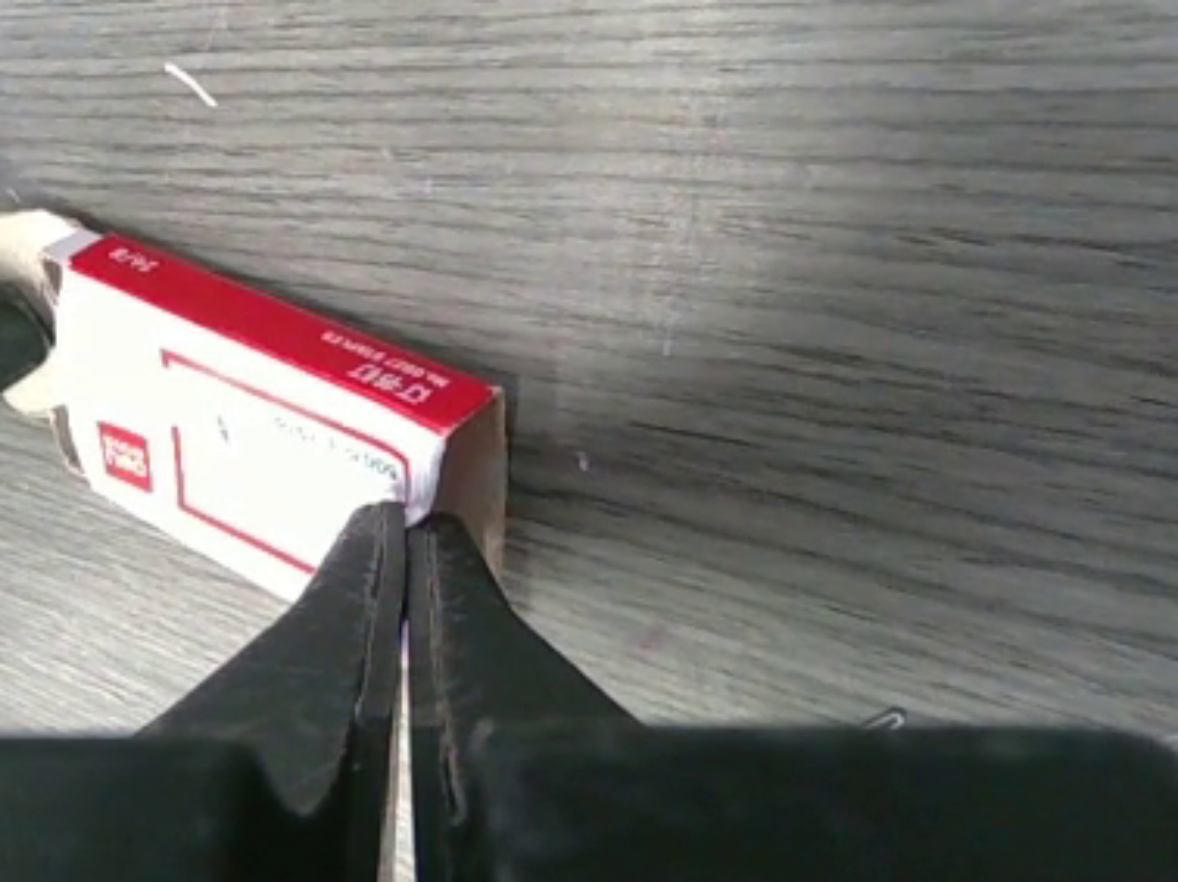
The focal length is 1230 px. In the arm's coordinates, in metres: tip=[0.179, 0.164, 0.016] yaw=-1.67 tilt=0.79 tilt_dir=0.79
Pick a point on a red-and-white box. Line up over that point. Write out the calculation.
Red-and-white box: at (225, 409)
Where the gripper would land: (454, 508)
Offset right in the picture ≈ -0.028 m
Offset up in the picture ≈ 0.010 m
Picture right, in the arm's axes = (cos(yaw), sin(yaw)) = (cos(-1.67), sin(-1.67)) = (-0.099, -0.995)
Picture up, in the arm's axes = (-sin(yaw), cos(yaw)) = (0.995, -0.099)
Move = offset right × picture right + offset up × picture up = -0.028 × (-0.099, -0.995) + 0.010 × (0.995, -0.099) = (0.013, 0.027) m
New position = tip + move = (0.179, 0.164) + (0.013, 0.027) = (0.192, 0.191) m
Distance to move = √(0.013² + 0.027²) = 0.030 m
Lined up already (within 0.02 m)? 0.030 ≥ 0.02, so no
